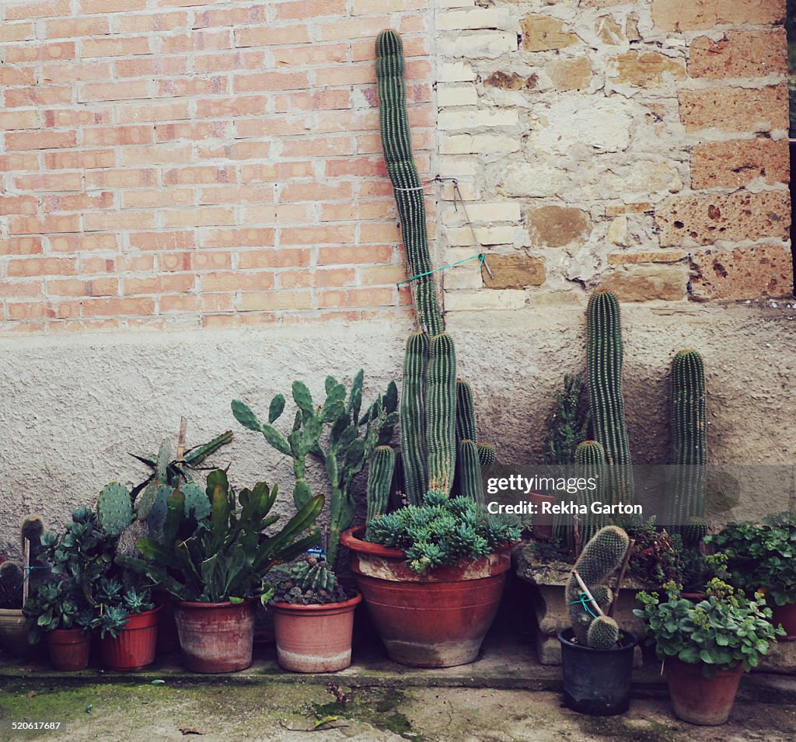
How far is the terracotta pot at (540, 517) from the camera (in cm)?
352.1
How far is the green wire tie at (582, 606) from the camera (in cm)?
293.4
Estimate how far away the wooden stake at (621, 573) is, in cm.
305.1
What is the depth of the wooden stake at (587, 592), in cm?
291.8
